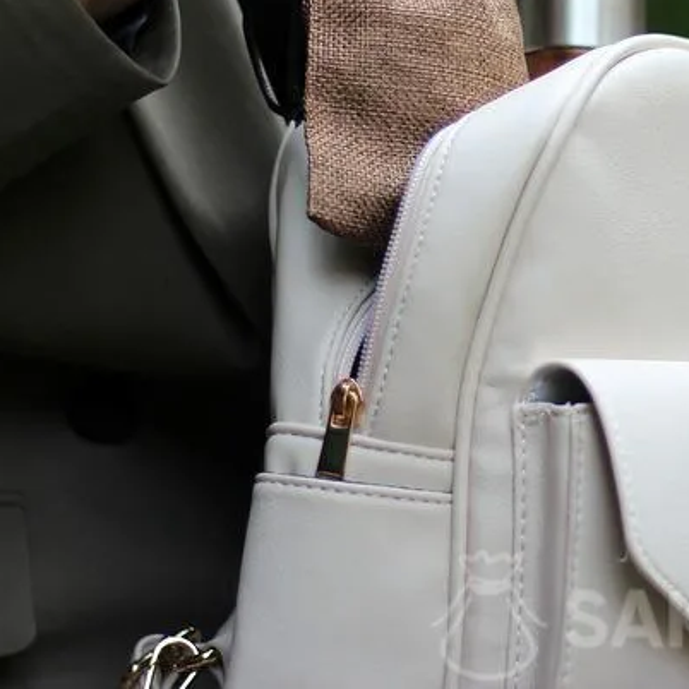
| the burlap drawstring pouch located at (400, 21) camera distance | 64.0 centimetres |
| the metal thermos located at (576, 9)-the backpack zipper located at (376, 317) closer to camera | the backpack zipper |
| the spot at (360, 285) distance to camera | 63.9 centimetres |
